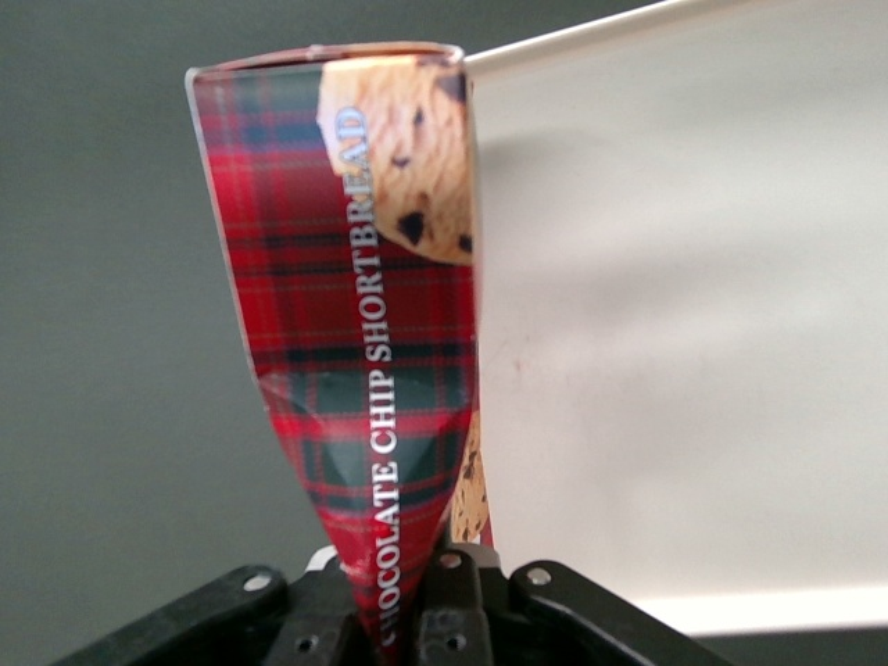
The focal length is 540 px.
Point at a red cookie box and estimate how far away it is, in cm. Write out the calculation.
Position in the image: (361, 321)
Edge pixels: (320, 46), (417, 584)
Size in the image = √((417 - 320)² + (584 - 46)²) = 547 px
True size ≈ 9.3 cm
Depth = focal length × true size / size in the image = 540 × 9.3 / 547 = 9.2 cm
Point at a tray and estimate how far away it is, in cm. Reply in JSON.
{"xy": [693, 347], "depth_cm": 24.2}
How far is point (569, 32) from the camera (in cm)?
22.3
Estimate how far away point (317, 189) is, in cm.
8.4
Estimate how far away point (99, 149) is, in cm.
27.1
